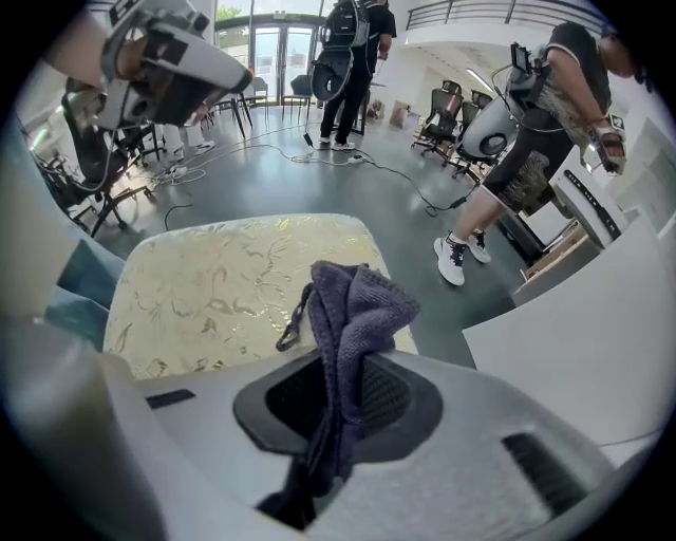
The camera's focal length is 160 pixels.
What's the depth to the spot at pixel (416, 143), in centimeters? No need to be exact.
I'd estimate 211 centimeters.

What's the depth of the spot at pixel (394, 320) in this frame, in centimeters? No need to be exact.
The depth is 9 centimeters.

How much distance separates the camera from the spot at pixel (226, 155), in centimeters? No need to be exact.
Looks like 114 centimeters.

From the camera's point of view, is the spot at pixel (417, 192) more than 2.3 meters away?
no

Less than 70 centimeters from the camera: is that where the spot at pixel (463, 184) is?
no

